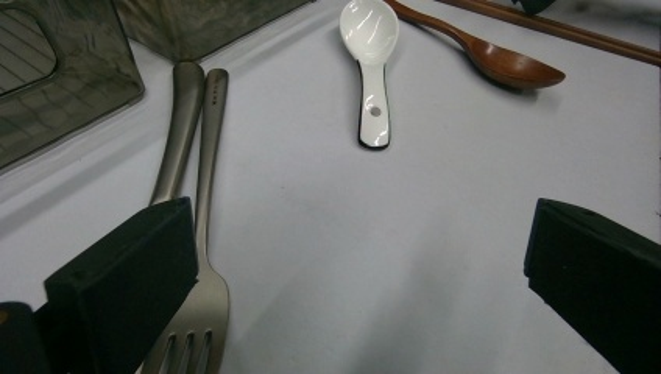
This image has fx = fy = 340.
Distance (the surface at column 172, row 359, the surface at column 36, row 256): 7.1 cm
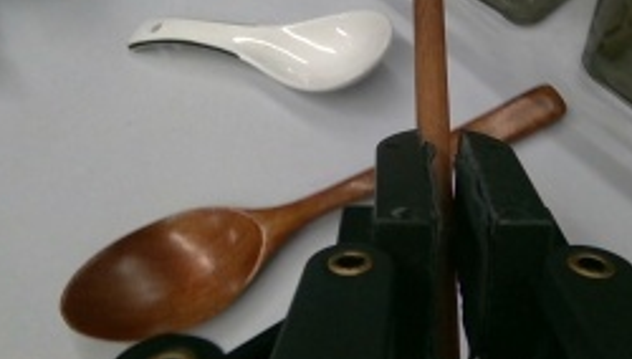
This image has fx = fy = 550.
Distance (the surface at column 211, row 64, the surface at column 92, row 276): 10.5 cm
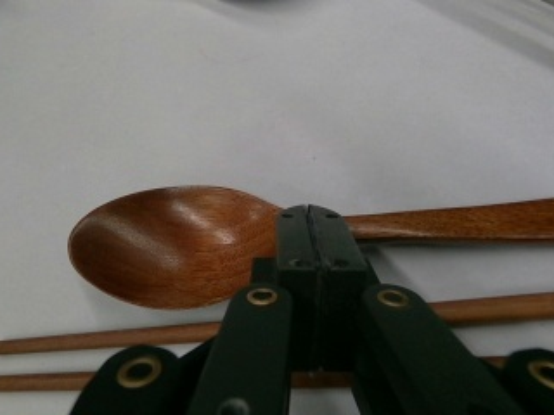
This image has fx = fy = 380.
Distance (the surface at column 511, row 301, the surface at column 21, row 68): 23.8 cm
